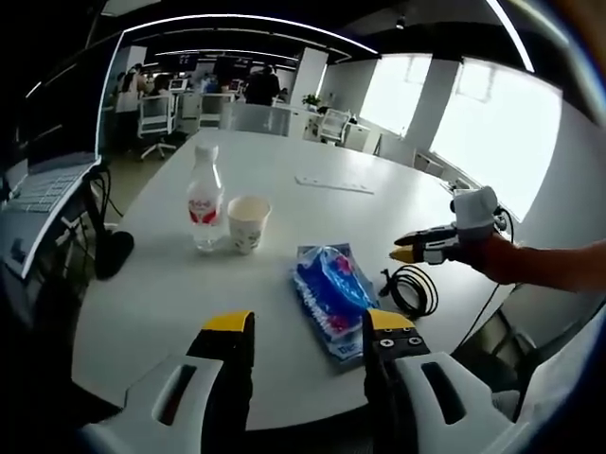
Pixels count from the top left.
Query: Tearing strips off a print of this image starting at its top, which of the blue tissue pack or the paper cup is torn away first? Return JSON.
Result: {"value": "the paper cup"}
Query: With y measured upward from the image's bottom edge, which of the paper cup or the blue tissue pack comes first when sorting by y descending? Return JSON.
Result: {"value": "the paper cup"}
